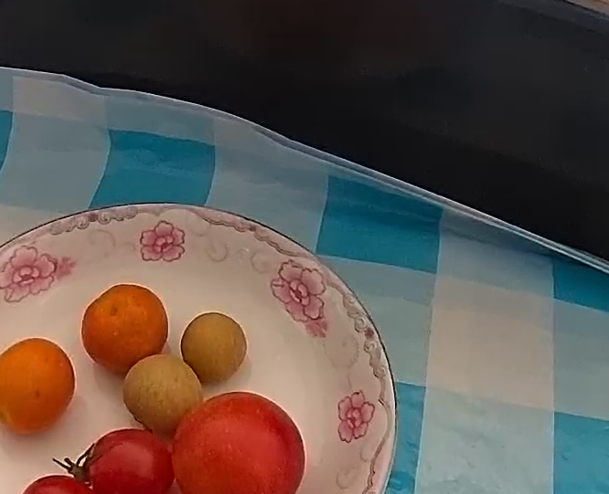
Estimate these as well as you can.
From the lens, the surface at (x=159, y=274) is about 288 millimetres away.
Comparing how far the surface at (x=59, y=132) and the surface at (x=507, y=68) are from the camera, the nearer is the surface at (x=507, y=68).
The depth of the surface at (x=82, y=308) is 276 millimetres.
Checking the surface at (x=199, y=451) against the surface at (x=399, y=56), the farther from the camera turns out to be the surface at (x=399, y=56).
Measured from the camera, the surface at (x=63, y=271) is 278 millimetres away.
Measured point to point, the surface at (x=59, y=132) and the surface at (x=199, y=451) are 207 millimetres apart.
